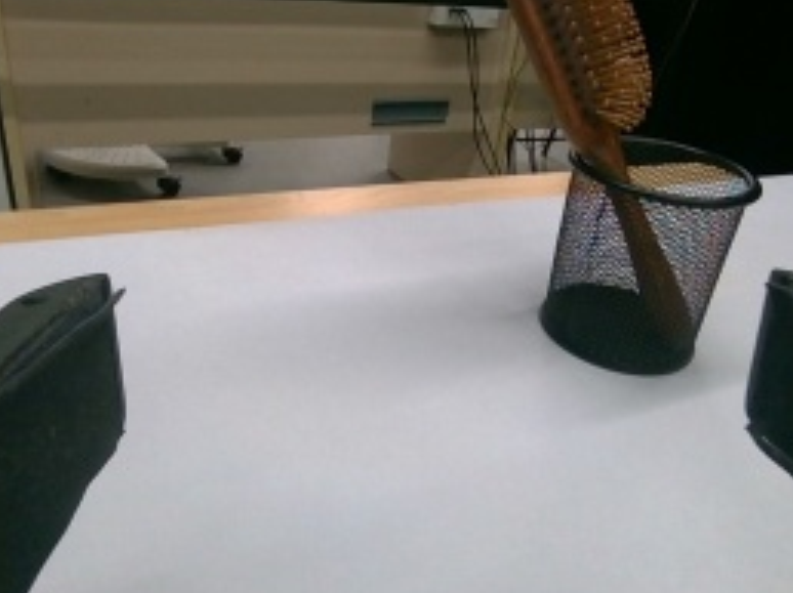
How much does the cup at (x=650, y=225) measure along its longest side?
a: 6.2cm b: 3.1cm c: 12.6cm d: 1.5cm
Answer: c: 12.6cm
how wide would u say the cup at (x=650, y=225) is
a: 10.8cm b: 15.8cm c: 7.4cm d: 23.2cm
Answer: c: 7.4cm
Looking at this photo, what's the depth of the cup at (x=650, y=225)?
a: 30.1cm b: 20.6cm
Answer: a: 30.1cm
